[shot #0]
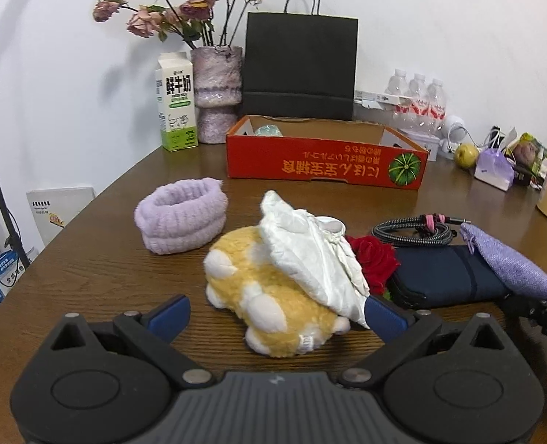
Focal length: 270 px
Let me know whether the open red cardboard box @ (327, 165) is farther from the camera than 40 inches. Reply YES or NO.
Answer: NO
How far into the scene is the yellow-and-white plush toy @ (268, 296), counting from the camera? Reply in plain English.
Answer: The camera depth at the yellow-and-white plush toy @ (268, 296) is 6 inches.
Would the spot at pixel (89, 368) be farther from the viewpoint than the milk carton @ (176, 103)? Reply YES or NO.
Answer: NO
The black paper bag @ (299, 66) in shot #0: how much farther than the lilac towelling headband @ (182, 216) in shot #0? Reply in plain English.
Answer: With the lilac towelling headband @ (182, 216) in shot #0 set to zero depth, the black paper bag @ (299, 66) in shot #0 sits at 12 inches.
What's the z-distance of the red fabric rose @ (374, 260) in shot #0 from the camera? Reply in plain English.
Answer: As far as I can tell, the red fabric rose @ (374, 260) in shot #0 is 8 inches from the camera.
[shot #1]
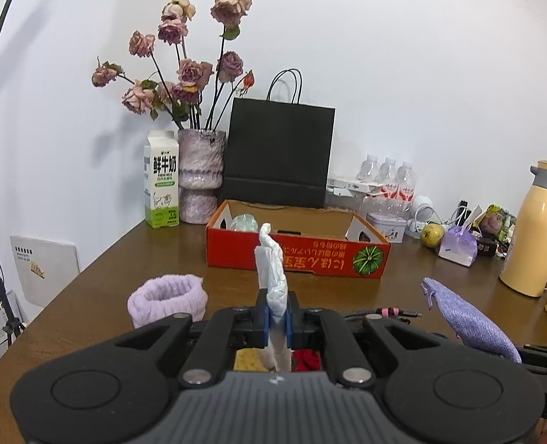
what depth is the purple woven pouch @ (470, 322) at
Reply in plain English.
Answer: The purple woven pouch @ (470, 322) has a depth from the camera of 8 inches.
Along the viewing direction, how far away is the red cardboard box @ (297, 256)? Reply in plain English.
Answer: The image puts the red cardboard box @ (297, 256) at a depth of 18 inches.
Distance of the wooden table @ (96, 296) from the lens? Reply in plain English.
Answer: Along the camera's viewing axis, the wooden table @ (96, 296) is 13 inches out.
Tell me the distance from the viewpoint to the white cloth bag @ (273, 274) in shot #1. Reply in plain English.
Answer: The depth of the white cloth bag @ (273, 274) in shot #1 is 5 inches.
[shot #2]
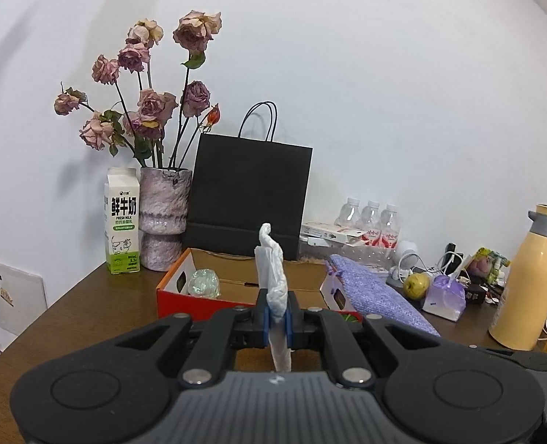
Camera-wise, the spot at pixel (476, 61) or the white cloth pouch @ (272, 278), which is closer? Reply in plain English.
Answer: Weighing the spot at pixel (476, 61) against the white cloth pouch @ (272, 278) for camera distance, the nearer is the white cloth pouch @ (272, 278).
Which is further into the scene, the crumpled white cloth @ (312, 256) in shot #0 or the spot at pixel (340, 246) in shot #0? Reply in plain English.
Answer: Of the crumpled white cloth @ (312, 256) in shot #0 and the spot at pixel (340, 246) in shot #0, the more distant from the viewpoint is the spot at pixel (340, 246) in shot #0.
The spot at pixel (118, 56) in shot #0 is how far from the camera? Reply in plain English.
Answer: The z-distance from the camera to the spot at pixel (118, 56) in shot #0 is 24 inches.
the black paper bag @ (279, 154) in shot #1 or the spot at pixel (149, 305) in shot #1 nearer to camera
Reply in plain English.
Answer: Of the black paper bag @ (279, 154) in shot #1 and the spot at pixel (149, 305) in shot #1, the shallower in depth is the spot at pixel (149, 305) in shot #1.
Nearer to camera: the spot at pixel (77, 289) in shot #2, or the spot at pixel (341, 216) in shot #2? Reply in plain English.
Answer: In the comparison between the spot at pixel (77, 289) in shot #2 and the spot at pixel (341, 216) in shot #2, the closer to the camera is the spot at pixel (77, 289) in shot #2.
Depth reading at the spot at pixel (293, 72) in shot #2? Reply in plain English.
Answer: The depth of the spot at pixel (293, 72) in shot #2 is 26 inches.
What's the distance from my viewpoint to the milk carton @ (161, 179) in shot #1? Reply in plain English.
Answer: The milk carton @ (161, 179) in shot #1 lies at roughly 24 inches from the camera.
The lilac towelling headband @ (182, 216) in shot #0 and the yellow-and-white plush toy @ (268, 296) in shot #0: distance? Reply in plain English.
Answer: The segment joining the lilac towelling headband @ (182, 216) in shot #0 and the yellow-and-white plush toy @ (268, 296) in shot #0 has a length of 5 inches.
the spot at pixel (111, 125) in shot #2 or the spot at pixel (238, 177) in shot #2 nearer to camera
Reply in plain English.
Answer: Between the spot at pixel (111, 125) in shot #2 and the spot at pixel (238, 177) in shot #2, the lens is nearest to the spot at pixel (111, 125) in shot #2.
